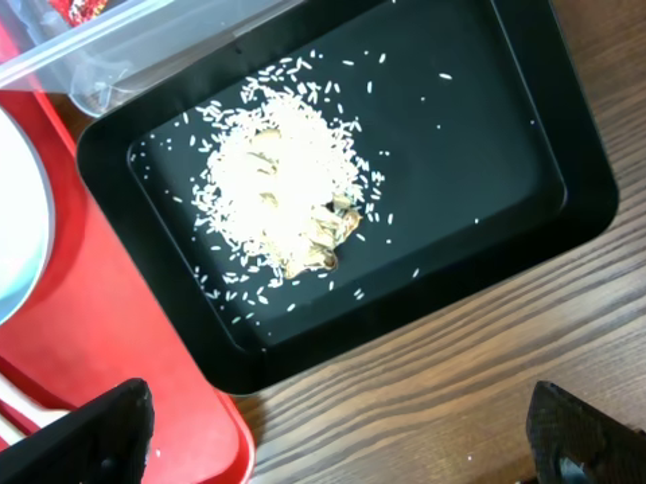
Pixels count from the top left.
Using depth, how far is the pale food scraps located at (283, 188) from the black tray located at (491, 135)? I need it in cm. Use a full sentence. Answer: Measured point to point, the pale food scraps located at (283, 188) and the black tray located at (491, 135) are 13.5 centimeters apart.
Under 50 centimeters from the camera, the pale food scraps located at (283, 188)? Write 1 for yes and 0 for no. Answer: 1
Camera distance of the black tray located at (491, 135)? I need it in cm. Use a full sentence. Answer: The depth of the black tray located at (491, 135) is 26.9 centimeters.
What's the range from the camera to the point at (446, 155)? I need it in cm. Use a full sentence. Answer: The camera is separated from the point at (446, 155) by 27.3 centimeters.
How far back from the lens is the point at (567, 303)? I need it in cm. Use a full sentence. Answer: The z-distance from the camera to the point at (567, 303) is 29.1 centimeters.
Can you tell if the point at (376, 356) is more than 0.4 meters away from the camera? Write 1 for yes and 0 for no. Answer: 0
